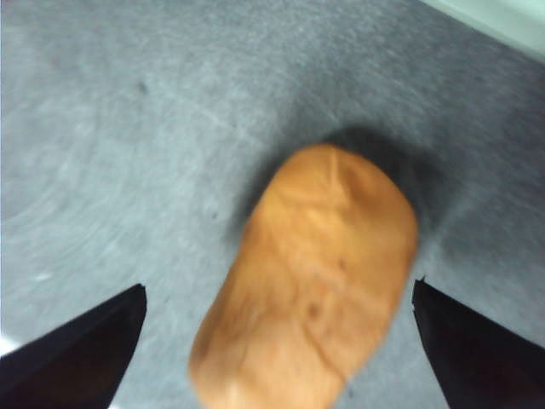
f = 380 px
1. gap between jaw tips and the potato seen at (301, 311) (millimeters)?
22 millimeters
